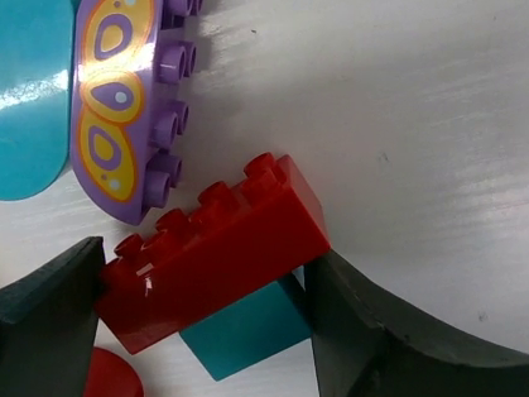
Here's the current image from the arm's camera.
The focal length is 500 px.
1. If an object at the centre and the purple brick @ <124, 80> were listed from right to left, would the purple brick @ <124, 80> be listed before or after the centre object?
after
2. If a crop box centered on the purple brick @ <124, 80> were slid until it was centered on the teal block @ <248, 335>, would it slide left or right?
right
